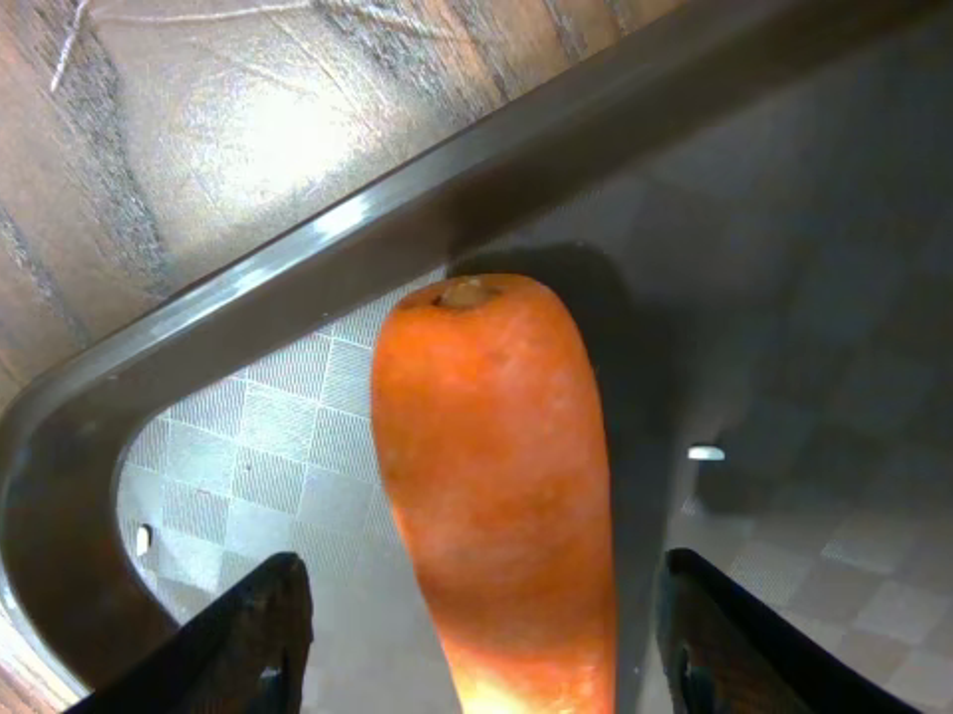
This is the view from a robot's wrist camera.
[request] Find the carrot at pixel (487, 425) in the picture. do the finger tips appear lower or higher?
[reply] lower
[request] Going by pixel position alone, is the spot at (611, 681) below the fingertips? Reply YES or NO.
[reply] YES
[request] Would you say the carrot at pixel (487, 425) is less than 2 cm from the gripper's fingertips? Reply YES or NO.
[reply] NO
